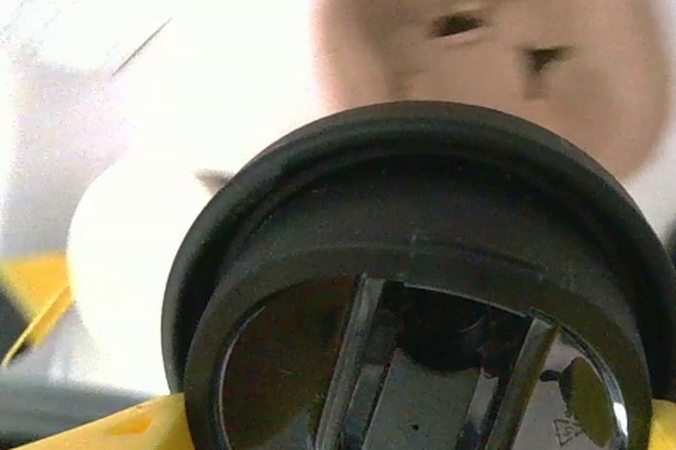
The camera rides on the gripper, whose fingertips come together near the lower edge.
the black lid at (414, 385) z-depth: 0.08 m
